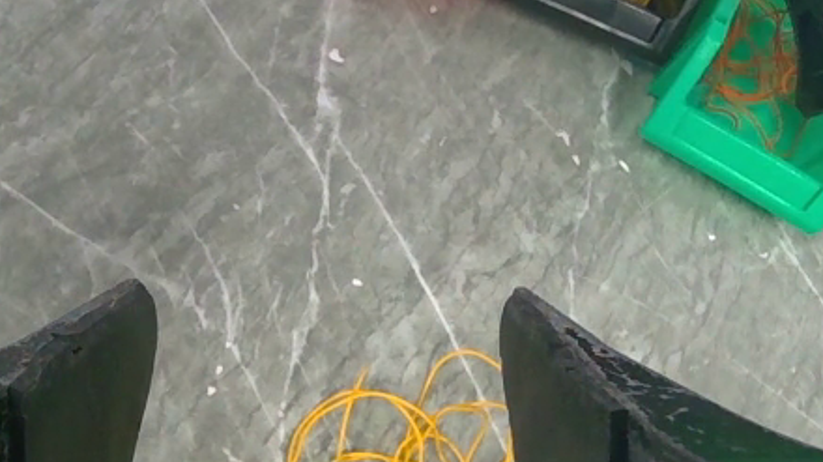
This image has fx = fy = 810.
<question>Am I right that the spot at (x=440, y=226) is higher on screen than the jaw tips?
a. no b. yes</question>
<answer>b</answer>
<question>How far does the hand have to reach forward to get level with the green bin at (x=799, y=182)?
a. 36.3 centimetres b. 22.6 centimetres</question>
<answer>b</answer>
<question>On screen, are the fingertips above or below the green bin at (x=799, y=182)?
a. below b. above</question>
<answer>a</answer>
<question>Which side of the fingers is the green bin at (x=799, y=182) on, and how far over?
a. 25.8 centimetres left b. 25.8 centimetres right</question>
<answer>b</answer>
